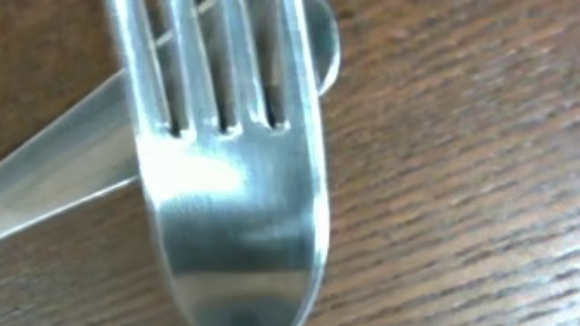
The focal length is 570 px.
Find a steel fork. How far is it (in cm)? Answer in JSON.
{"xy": [230, 152], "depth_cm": 8.1}
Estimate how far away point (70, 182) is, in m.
0.090
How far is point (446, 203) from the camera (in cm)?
8.2
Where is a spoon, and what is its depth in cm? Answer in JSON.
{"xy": [75, 161], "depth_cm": 8.9}
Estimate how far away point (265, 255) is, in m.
0.084
